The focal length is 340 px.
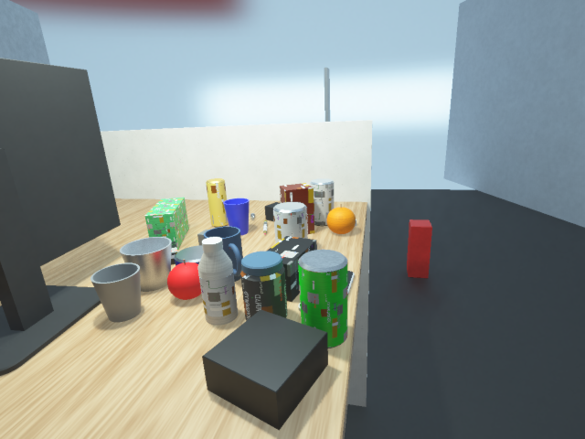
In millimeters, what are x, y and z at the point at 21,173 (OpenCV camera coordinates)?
(-433, -74, 542)

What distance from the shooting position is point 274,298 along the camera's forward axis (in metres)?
0.495

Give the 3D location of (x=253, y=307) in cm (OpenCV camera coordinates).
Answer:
(-5.7, 12.9, 49.8)

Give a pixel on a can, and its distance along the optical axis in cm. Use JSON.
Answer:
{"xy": [290, 220], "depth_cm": 72.0}

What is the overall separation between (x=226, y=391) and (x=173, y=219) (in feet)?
1.661

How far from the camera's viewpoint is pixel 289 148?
1159 millimetres

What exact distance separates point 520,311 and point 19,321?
2.345m

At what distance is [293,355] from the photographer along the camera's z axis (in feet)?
1.250

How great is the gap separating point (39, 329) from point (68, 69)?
462mm

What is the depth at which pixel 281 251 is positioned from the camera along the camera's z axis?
2.004ft

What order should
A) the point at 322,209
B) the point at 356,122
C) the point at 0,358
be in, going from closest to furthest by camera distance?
the point at 0,358 → the point at 322,209 → the point at 356,122

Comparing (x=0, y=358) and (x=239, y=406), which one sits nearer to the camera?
(x=239, y=406)

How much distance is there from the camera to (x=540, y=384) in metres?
1.492

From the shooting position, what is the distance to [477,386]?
1500 mm

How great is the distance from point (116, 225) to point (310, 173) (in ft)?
2.086

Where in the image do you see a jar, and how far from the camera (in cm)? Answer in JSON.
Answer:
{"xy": [263, 283], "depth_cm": 48.2}

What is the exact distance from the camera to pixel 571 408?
1.371m

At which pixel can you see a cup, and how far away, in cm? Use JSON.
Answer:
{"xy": [151, 262], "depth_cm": 61.4}

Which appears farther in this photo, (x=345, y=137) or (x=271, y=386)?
(x=345, y=137)

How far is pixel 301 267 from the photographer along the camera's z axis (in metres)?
0.440
